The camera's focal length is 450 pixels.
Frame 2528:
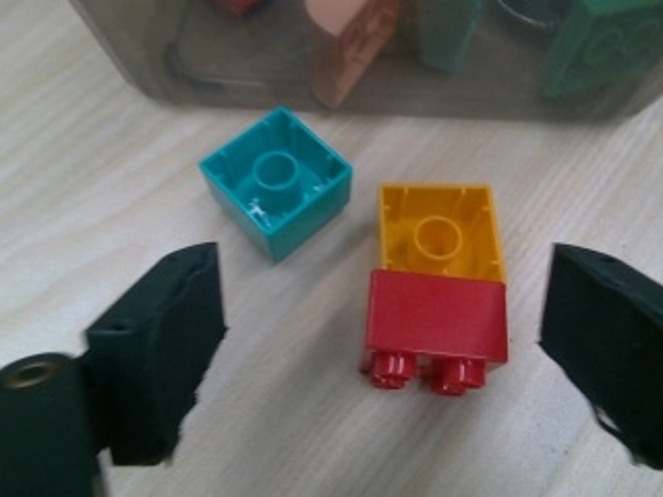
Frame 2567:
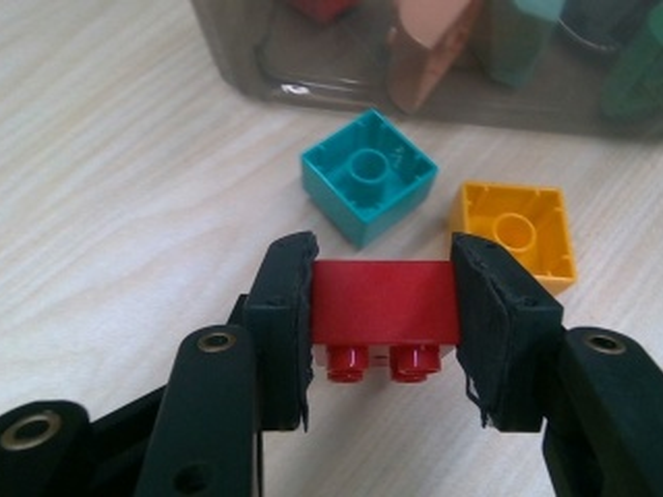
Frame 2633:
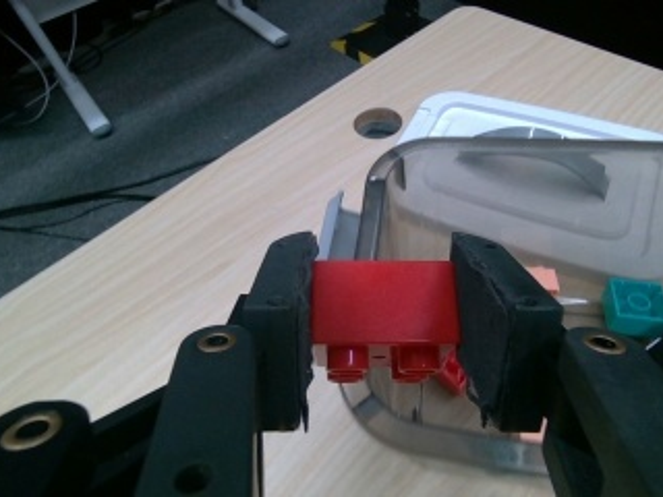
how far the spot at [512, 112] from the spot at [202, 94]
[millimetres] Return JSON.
{"estimate_mm": 1438}
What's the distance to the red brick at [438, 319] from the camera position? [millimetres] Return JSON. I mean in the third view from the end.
{"estimate_mm": 103}
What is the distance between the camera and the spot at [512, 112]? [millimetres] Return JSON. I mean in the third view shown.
{"estimate_mm": 429}
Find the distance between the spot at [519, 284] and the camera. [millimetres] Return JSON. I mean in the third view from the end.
{"estimate_mm": 138}
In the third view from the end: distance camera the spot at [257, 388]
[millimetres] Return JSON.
{"estimate_mm": 126}
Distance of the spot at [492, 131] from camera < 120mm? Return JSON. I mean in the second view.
{"estimate": false}
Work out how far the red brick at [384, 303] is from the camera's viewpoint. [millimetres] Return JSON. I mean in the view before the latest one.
{"estimate_mm": 95}
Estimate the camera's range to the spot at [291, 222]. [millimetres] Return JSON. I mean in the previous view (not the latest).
{"estimate_mm": 159}
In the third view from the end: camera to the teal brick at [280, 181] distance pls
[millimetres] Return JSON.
{"estimate_mm": 139}
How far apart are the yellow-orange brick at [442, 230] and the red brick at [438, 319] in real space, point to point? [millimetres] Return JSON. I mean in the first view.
{"estimate_mm": 31}
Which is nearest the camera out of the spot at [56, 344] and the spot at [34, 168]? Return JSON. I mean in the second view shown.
{"estimate": "spot at [56, 344]"}
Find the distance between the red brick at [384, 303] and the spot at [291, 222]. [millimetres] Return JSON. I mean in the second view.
{"estimate_mm": 73}
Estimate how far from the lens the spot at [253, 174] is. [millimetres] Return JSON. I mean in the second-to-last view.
{"estimate_mm": 168}
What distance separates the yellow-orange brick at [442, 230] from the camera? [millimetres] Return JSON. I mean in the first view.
{"estimate_mm": 125}
